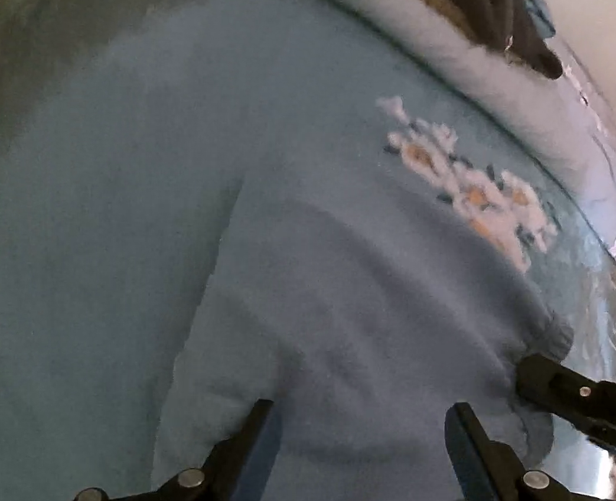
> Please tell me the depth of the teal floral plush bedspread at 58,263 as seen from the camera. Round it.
0.13 m
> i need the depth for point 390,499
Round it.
0.13 m
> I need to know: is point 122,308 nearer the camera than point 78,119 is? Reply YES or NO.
YES
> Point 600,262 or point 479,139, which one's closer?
point 479,139
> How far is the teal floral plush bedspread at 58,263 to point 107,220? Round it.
0.03 m
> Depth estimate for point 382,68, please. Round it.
0.29 m
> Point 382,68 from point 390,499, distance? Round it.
0.32 m
